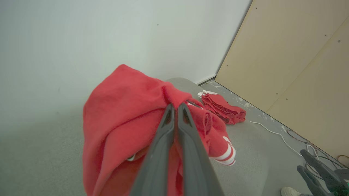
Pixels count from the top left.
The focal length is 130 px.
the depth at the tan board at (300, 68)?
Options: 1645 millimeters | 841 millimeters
841 millimeters
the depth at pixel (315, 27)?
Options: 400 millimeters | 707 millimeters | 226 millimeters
707 millimeters
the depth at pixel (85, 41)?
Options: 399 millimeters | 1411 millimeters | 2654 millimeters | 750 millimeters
399 millimeters
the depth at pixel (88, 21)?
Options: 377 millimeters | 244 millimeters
377 millimeters
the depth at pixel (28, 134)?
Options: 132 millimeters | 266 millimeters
266 millimeters
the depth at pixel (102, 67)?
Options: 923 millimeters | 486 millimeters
486 millimeters
